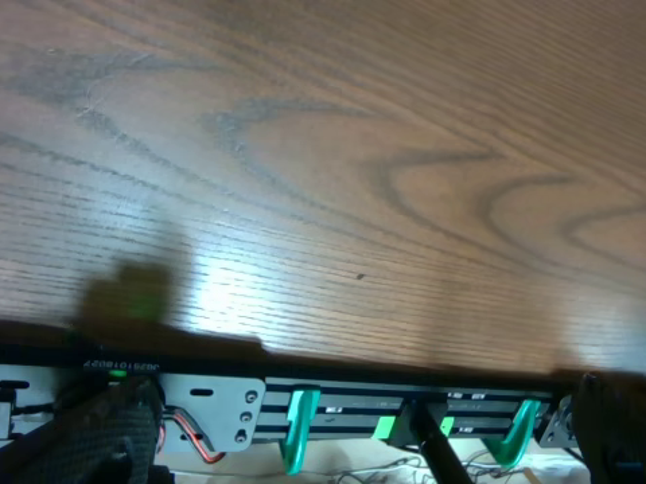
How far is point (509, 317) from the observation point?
400mm

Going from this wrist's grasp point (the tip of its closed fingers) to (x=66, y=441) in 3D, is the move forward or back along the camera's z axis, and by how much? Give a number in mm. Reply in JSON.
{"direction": "back", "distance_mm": 22}

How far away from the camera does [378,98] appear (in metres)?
0.30

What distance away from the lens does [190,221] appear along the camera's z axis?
302 millimetres

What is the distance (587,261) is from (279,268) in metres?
0.30

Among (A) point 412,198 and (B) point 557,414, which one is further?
(B) point 557,414

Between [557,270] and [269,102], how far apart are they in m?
0.30

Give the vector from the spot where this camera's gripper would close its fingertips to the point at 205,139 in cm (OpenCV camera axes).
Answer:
(-8.2, -9.9, 19.0)

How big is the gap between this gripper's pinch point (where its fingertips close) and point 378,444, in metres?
0.35

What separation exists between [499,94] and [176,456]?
36.5cm

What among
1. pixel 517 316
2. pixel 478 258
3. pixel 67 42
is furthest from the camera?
pixel 517 316

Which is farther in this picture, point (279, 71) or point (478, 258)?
point (478, 258)

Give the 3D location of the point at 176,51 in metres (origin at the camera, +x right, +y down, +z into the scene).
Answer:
(-0.085, -0.111, 0.264)

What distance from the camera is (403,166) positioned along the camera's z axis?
0.32 metres

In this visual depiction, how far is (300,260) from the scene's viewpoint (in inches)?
12.99

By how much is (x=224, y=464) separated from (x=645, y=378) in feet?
1.60

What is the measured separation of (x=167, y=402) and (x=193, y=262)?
10.0 centimetres

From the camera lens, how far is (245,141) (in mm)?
291

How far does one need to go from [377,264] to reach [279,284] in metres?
0.08

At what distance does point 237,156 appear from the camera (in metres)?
0.29

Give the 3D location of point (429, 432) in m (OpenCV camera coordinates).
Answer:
(0.092, 0.164, 0.368)

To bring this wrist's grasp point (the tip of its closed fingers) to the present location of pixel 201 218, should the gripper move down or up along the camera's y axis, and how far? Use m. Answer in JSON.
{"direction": "up", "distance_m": 0.050}

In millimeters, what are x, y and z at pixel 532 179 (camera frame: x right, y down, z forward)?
(176, -53, 351)

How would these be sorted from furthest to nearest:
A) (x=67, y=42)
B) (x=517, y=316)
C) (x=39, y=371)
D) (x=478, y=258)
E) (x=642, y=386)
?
(x=642, y=386)
(x=517, y=316)
(x=478, y=258)
(x=39, y=371)
(x=67, y=42)

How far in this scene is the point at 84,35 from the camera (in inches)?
9.91

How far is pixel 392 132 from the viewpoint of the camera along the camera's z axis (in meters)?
0.31

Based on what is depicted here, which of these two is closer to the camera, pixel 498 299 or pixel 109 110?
pixel 109 110
